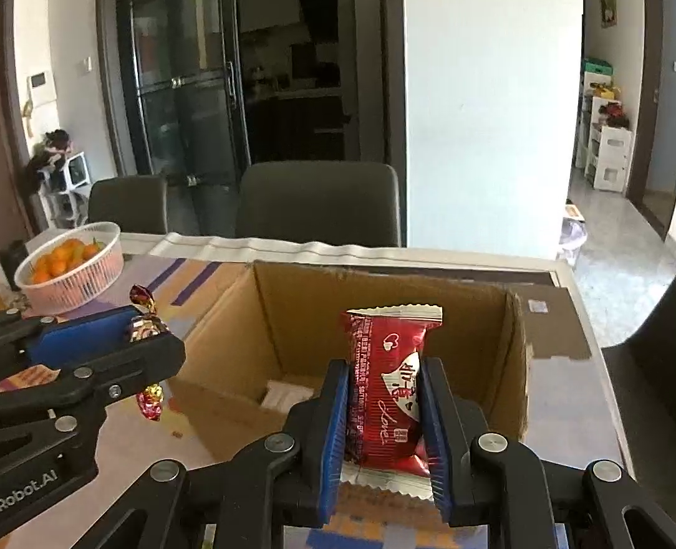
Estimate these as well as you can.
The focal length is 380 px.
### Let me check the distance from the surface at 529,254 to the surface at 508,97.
0.61 m

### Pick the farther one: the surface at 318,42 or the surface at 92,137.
the surface at 318,42

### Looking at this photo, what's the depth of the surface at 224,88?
1.51 m

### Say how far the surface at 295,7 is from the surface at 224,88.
2.19 m

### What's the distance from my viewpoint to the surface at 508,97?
1.08 m

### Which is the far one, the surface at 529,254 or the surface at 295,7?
the surface at 295,7

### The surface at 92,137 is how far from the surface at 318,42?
2.30 m

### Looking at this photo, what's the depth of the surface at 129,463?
0.33 m

